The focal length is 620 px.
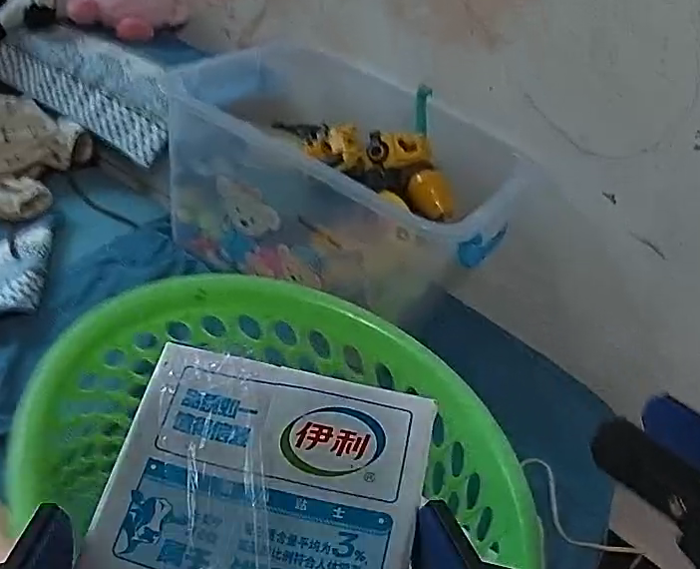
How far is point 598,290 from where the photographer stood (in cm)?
85.1

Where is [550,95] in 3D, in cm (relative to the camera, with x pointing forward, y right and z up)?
(78.0, 27.9, 25.8)

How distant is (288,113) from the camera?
0.962 meters

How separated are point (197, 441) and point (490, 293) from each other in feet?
2.875

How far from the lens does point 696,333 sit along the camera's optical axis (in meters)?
0.785

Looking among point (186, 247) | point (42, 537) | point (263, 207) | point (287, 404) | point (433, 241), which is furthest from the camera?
point (186, 247)

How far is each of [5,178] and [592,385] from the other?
97.2 cm

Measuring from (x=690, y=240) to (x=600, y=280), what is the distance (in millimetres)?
151

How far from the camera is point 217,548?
0.097 m

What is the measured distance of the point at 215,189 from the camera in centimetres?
77.0

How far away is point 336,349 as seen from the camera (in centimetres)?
38.7

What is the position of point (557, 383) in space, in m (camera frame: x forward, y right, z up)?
(0.878, 0.316, -0.140)

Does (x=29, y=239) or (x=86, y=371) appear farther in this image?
(x=29, y=239)

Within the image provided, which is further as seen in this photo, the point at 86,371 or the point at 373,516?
the point at 86,371

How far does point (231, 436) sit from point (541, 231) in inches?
32.31

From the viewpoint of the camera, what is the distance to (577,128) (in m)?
0.778

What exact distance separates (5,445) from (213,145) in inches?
16.94

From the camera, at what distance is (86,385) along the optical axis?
0.929 ft

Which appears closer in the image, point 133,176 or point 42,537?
point 42,537

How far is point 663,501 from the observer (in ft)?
0.520

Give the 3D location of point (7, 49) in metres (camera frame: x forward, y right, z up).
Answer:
(0.969, -0.618, 0.467)

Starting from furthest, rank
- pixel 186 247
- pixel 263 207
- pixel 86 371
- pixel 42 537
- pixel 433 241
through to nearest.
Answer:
pixel 186 247 > pixel 263 207 > pixel 433 241 > pixel 86 371 > pixel 42 537

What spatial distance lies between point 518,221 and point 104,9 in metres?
0.768
